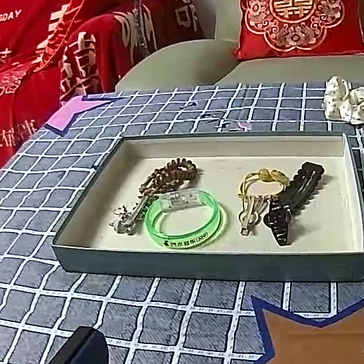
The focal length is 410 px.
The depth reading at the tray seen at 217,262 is 34 centimeters.
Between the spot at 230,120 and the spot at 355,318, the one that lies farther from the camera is the spot at 230,120.
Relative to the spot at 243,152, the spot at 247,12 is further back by 72 centimeters.
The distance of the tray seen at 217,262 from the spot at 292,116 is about 33 centimeters.
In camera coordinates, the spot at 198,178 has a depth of 49 centimeters.
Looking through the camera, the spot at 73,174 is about 56 centimeters away.
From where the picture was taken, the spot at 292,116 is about 59 centimeters away.
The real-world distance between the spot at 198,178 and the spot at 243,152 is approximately 7 centimeters.
